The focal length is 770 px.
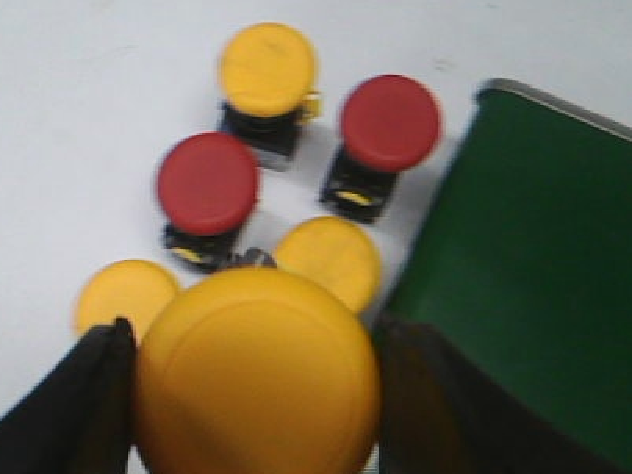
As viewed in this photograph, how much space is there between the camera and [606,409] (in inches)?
10.72

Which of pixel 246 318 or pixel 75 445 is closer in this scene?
pixel 75 445

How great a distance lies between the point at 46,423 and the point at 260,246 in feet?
0.85

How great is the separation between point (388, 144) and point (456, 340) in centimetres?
7.3

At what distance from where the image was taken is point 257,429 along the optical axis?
4.50 inches

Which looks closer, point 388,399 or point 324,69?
point 388,399

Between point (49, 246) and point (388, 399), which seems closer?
point (388, 399)

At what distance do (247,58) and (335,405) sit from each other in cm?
19.6

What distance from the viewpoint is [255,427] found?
114mm

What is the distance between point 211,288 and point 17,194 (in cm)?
25.5

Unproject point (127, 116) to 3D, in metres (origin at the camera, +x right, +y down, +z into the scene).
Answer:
(-0.089, -0.057, 0.356)

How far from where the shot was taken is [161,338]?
116 millimetres

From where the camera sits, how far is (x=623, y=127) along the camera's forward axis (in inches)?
11.68

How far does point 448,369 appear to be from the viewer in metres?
0.10

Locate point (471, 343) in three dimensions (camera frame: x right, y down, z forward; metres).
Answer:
(0.053, 0.037, 0.274)

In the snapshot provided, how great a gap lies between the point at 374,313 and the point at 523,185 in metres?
0.09

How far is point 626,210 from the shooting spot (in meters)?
0.29

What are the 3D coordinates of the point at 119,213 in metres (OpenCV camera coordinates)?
(-0.090, -0.011, 0.344)

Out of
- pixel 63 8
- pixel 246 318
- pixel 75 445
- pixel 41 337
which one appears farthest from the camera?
pixel 63 8

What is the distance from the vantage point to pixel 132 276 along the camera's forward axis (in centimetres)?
26.2

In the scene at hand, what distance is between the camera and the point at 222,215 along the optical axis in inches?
10.61

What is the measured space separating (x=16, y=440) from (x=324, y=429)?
4.8cm

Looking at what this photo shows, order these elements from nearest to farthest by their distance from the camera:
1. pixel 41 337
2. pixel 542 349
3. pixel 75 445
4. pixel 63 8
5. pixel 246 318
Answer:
pixel 75 445 → pixel 246 318 → pixel 542 349 → pixel 41 337 → pixel 63 8
